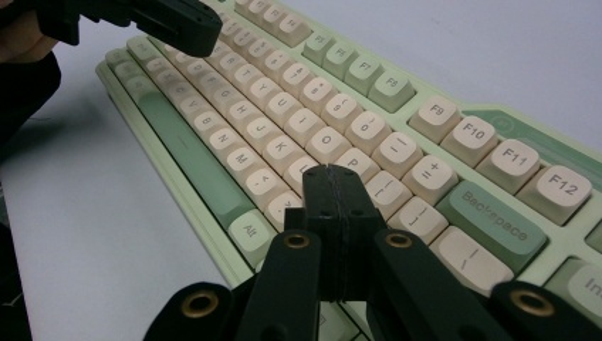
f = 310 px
By my estimate, the keyboard near [469, 138] is 13.5 cm from the camera.
The real-world distance between the keyboard near [469, 138] and the spot at [412, 58] is approximately 11.0 cm.
From the viewpoint of this photo, the spot at [30, 220] is 19.5 cm away.
The spot at [57, 16] and the spot at [77, 267] sit about 13.3 cm from each other.
Measured point to point, the spot at [30, 220] and the spot at [355, 291] are 22.1 cm apart.
The spot at [57, 16] sits 15.2 cm from the camera.
A string stretched from the spot at [114, 95] to the spot at [294, 243] would measure 20.9 cm.
The distance between the lens and the spot at [77, 267] is 17.2 cm.
